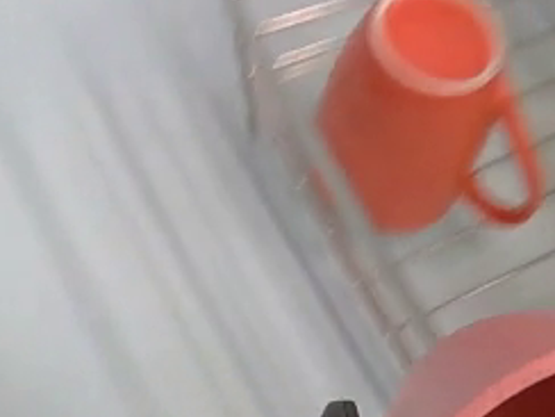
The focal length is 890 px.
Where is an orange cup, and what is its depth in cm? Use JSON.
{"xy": [417, 87], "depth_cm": 35.7}
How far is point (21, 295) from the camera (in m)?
0.415
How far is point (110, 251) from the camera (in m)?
0.433
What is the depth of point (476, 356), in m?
0.135
